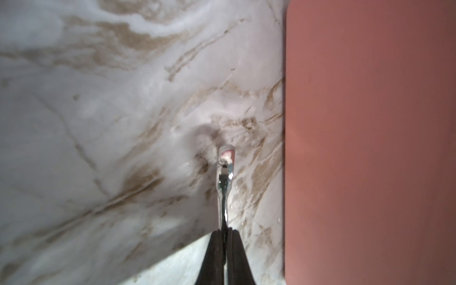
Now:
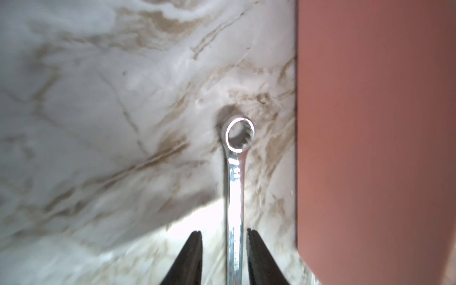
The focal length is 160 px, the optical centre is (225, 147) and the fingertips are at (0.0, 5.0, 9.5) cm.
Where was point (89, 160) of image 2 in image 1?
[22, 209]
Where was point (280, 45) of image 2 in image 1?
[267, 67]
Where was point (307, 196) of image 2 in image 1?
[296, 226]
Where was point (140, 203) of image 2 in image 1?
[99, 254]
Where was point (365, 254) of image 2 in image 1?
out of view
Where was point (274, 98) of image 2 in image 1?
[261, 123]
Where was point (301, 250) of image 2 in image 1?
[288, 279]
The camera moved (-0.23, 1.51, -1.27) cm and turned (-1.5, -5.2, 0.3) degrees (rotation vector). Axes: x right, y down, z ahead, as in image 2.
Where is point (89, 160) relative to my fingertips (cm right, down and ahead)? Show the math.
Same point in image 1: (22, 209)
Lens distortion: small
Without the rotation = (22, 209) rotated by (1.5, 5.2, -0.3) degrees = (58, 199)
Shift in y = 199 - 160 = 39 px
Pixels from centre = 199 - 147 = 52 px
Depth = (focal length * move down - pixels from centre * move ahead) / shift = (160 * 1.51 - 52 * (-1.27)) / 39 = (241.6 - (-66.04)) / 39 = 307.64 / 39 = 7.9 cm
Right of the camera = (x - centre x) * depth / focal length = (89 - 225) * 7.9 / 160 = -6.7 cm
Down from the camera = (y - centre y) * depth / focal length = (160 - 147) * 7.9 / 160 = 0.6 cm
Offset = (right, down, depth) - fingertips = (-6.7, 0.6, 7.9) - (0.0, 5.0, 9.5) = (-6.7, -4.4, -1.6) cm
Would closing now pinch that exact spot? no
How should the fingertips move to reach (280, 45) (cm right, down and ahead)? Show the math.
Same point in image 1: (267, 67)
Lens distortion: small, but non-square pixels can throw off triangulation
Estimated depth: about 10.9 cm
Right of the camera: about 3.8 cm
Down from the camera: about -6.5 cm
Offset = (right, down, depth) - fingertips = (3.8, -6.5, 10.9) - (0.0, 5.0, 9.5) = (3.8, -11.5, 1.4) cm
Would closing now pinch that exact spot? no
